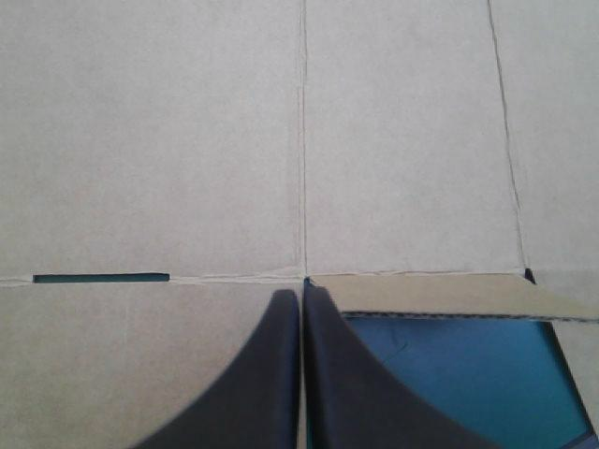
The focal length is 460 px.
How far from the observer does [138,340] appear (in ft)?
0.717

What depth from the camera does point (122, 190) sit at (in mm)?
235

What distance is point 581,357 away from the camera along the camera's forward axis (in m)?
0.223

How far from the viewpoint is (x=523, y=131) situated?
0.251 m

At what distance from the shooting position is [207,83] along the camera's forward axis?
0.250 meters

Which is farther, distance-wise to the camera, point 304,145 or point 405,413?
point 304,145

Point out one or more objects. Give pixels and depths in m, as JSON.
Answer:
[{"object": "teal-green cover", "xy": [468, 374], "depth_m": 0.206}, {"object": "board", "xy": [186, 139], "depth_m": 0.242}]

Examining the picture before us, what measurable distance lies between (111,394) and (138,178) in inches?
4.04

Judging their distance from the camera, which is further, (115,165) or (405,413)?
(115,165)

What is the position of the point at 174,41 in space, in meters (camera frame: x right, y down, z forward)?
(-0.066, -0.088, 0.255)

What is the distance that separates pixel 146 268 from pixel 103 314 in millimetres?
28

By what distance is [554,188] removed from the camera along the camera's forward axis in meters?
0.244

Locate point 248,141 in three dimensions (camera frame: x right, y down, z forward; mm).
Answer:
(-25, -32, 243)

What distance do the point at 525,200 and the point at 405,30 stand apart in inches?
4.48

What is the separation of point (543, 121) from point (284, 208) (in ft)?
0.485

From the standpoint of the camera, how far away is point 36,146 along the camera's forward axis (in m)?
0.239

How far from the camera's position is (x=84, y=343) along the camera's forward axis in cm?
21.8
